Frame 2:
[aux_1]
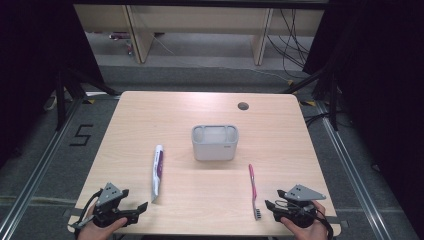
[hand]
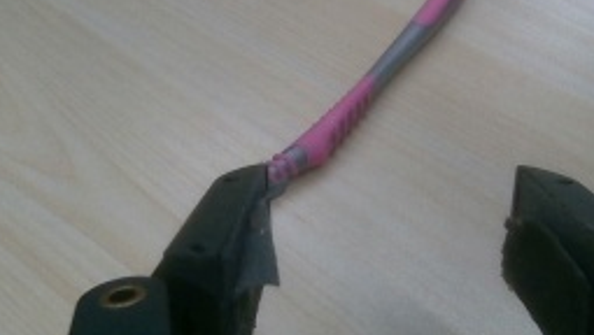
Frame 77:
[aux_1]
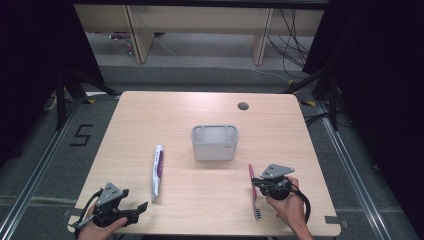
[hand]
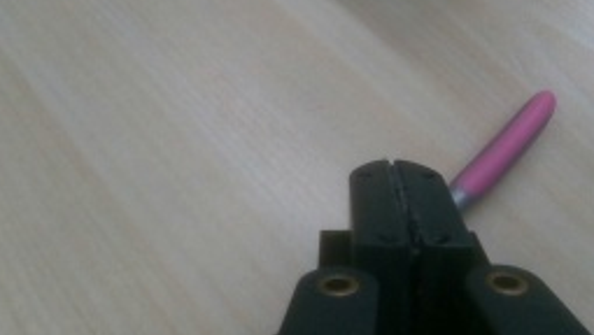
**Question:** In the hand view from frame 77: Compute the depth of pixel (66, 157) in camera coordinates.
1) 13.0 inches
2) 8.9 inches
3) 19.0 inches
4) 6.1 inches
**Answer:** 4

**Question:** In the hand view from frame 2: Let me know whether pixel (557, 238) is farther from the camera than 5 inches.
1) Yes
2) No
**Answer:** 2

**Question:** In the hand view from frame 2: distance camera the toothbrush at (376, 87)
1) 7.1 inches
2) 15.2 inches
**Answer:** 1

